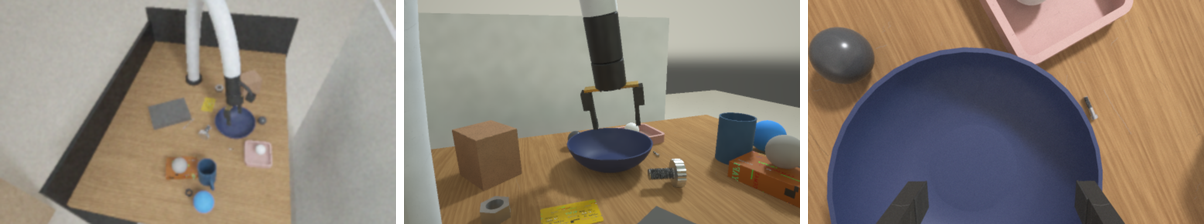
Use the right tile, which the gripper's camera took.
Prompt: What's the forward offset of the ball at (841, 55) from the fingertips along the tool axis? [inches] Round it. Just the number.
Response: 2

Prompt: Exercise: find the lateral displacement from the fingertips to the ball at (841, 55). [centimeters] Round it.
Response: 10 to the left

